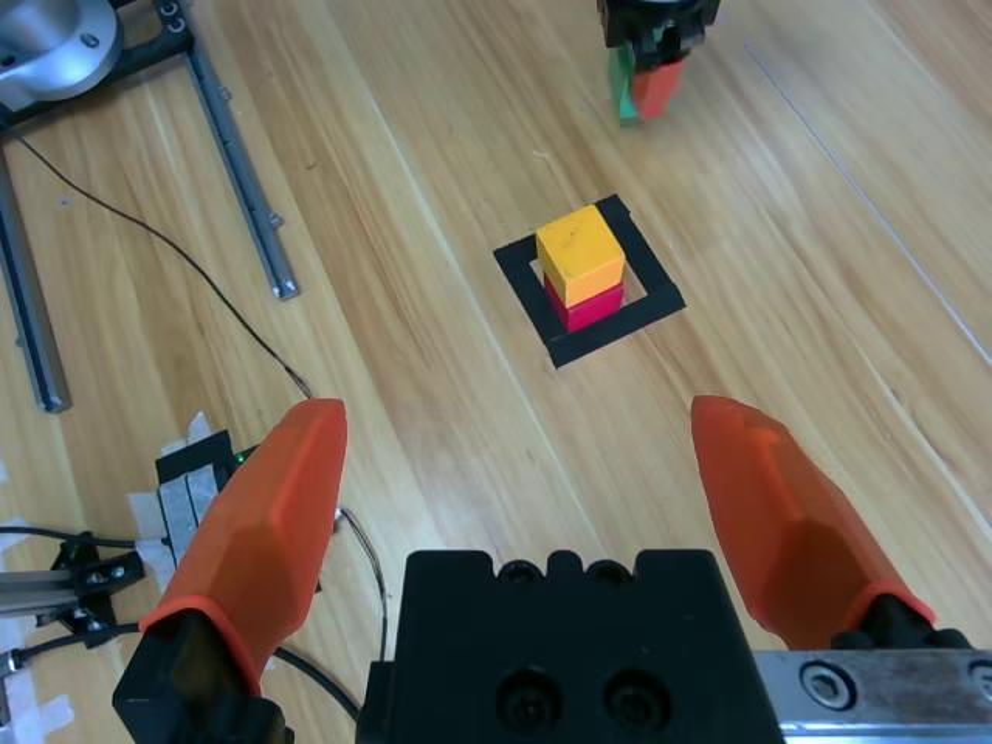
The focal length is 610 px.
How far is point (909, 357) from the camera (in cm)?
40.2
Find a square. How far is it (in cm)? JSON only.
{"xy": [662, 301], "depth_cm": 42.8}
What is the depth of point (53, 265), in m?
0.480
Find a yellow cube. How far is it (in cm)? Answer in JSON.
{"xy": [580, 254], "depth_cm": 35.8}
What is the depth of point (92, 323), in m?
0.463
